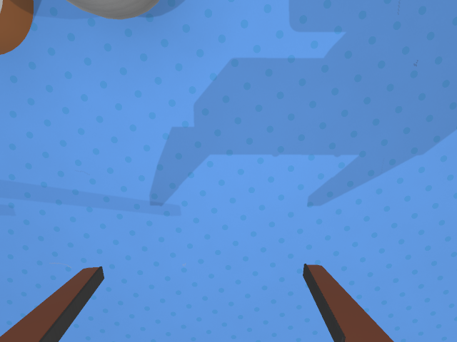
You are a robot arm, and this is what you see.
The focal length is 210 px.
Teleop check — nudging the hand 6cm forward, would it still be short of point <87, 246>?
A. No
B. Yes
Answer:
A. No
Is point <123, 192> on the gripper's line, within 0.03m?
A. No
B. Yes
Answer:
A. No
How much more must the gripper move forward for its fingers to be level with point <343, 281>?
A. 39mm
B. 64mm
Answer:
A. 39mm
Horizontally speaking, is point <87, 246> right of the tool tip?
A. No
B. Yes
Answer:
A. No
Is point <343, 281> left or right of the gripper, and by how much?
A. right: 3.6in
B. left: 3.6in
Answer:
A. right: 3.6in
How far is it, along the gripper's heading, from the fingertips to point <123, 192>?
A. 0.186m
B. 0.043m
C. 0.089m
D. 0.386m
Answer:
B. 0.043m
